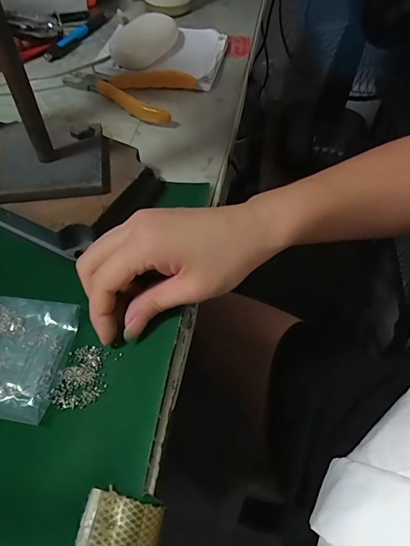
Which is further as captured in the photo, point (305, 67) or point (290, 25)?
point (305, 67)

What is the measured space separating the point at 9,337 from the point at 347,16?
0.623 m

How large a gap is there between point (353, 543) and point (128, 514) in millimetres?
116

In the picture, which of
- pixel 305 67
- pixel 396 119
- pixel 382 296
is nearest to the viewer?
pixel 305 67

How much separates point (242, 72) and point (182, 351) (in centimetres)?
35.6

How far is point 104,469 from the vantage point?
22.1cm

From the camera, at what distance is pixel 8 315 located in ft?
0.891

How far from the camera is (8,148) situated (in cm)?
32.3

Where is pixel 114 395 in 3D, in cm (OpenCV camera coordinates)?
(-5.8, 7.8, 24.5)

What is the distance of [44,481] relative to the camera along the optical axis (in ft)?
0.726

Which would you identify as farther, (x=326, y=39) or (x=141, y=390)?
(x=326, y=39)

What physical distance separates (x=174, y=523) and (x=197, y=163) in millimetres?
797

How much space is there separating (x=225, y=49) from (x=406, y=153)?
0.286 metres

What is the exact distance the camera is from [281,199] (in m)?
0.268

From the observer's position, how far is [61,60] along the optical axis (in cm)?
46.5

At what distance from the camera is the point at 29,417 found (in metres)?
0.229

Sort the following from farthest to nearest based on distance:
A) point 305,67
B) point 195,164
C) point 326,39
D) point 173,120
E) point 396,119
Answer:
point 396,119, point 305,67, point 326,39, point 173,120, point 195,164

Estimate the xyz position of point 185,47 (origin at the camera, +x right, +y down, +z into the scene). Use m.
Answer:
(-0.024, -0.282, 0.483)

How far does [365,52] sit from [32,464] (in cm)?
71.1

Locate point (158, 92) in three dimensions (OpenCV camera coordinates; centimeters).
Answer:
(-5.2, -20.2, 43.1)

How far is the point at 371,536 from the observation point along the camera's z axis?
0.181 metres

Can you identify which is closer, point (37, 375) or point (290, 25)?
point (37, 375)

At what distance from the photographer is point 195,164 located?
0.370m
